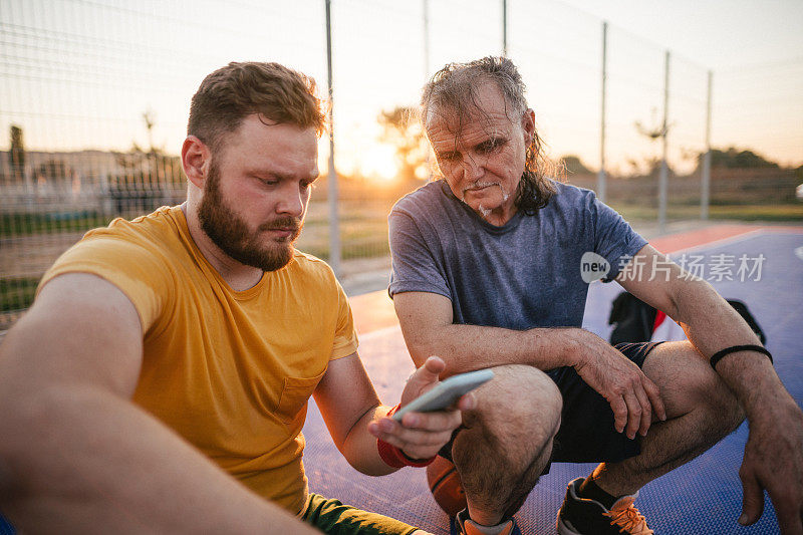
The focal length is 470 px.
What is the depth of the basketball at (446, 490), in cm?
172.5
